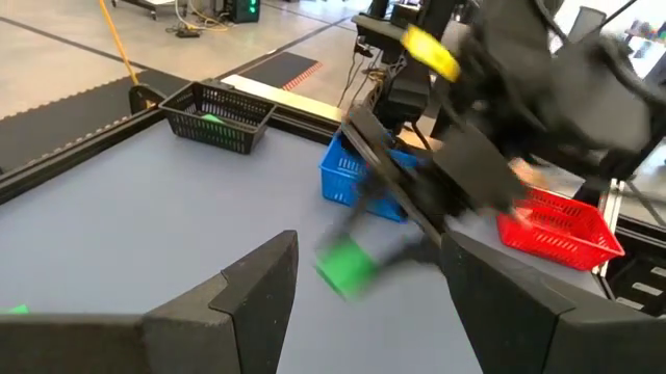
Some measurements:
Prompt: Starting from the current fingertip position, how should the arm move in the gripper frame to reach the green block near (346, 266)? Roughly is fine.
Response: 0 in left, then 3 in down, then 5 in forward

